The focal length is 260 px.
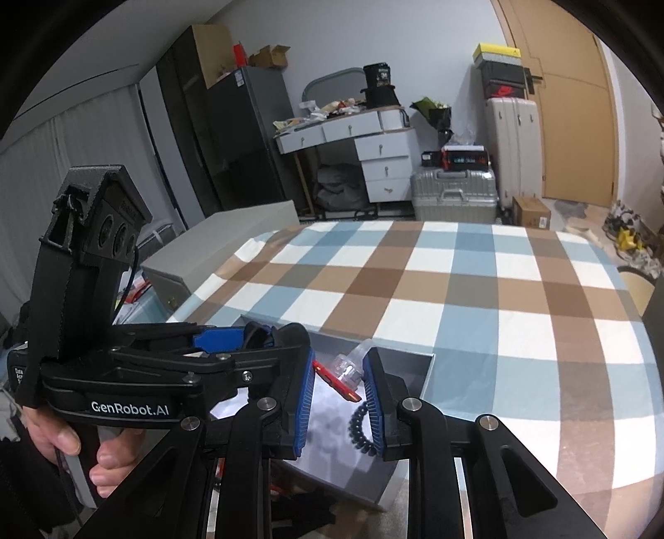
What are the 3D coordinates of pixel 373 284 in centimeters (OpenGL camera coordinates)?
(4.4, 0.5, -33.5)

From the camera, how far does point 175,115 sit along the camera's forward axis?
1827 mm

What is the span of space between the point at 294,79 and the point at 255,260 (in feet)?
6.899

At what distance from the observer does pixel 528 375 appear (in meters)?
0.169

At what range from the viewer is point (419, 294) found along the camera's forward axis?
0.295m

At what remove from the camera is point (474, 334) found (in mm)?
224

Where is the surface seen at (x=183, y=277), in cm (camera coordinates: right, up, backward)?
(-29.6, 1.9, -42.0)

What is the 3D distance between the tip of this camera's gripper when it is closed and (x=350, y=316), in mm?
165

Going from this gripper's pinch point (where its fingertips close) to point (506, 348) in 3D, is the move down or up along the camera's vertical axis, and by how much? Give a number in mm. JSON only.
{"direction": "down", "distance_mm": 20}

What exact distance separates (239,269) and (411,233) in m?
0.332

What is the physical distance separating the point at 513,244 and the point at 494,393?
0.263 m

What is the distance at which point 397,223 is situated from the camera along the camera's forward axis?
47.7cm

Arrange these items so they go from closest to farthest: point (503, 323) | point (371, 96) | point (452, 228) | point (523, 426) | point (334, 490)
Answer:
point (334, 490), point (523, 426), point (503, 323), point (452, 228), point (371, 96)

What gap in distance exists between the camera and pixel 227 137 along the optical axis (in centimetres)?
176.6

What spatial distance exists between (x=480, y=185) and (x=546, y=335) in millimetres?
1167

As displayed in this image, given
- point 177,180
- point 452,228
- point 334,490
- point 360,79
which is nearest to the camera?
point 334,490

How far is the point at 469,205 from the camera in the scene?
1.158m

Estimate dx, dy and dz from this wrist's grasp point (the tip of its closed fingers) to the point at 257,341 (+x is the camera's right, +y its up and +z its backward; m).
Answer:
(-0.056, 0.001, -0.032)

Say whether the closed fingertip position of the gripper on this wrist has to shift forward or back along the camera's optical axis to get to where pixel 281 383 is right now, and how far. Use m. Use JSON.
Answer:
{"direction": "back", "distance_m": 0.040}

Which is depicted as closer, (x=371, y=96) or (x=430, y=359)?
(x=430, y=359)

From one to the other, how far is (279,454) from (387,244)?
15.08 inches

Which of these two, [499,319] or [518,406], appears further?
[499,319]

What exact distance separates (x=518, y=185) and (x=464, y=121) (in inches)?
27.33

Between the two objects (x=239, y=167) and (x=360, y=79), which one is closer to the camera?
(x=360, y=79)

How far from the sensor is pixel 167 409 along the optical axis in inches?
2.64

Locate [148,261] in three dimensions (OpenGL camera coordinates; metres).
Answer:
(-0.595, 0.085, -0.631)

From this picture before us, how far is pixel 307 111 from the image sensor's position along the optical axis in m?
1.569
